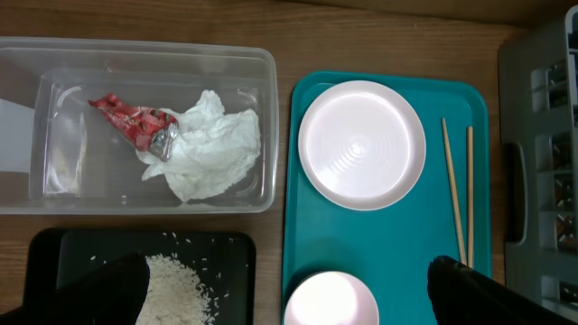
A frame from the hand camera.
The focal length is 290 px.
Is the red-and-silver wrapper positioned to the left or right of the gripper in this frame? left
On which side, left or right, of the fingers is the teal tray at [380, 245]? right
what's the forward distance to the red-and-silver wrapper from the fingertips along the gripper's pointing direction
[inches] 10.6 in
Report the distance the teal tray lies ahead of the fingertips along the gripper's heading. [inches] 10.2 in
